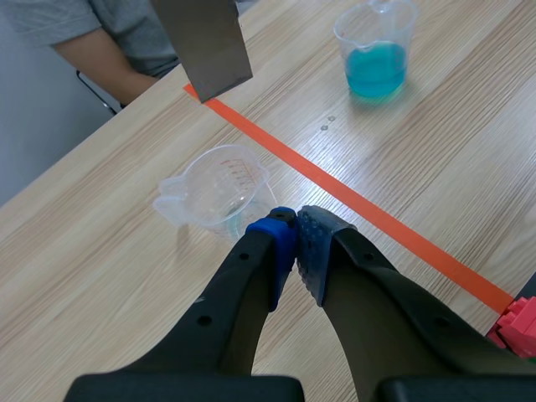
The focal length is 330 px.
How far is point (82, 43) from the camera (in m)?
0.644
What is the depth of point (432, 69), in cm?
43.7
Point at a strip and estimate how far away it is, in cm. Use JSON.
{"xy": [461, 274], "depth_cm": 30.9}
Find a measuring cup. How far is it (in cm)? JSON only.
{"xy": [373, 31], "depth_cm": 43.2}
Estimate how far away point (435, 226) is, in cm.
33.7
